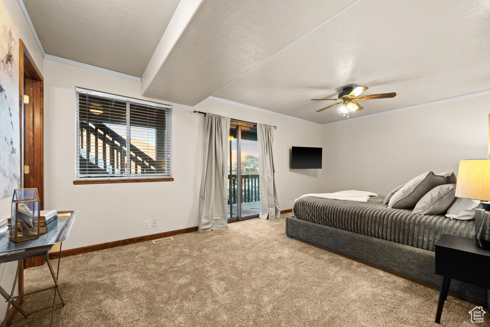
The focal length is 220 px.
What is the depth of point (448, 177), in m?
2.535
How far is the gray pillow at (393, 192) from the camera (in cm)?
285.0
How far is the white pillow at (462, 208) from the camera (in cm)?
205.6
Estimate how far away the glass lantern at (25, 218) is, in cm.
121.1
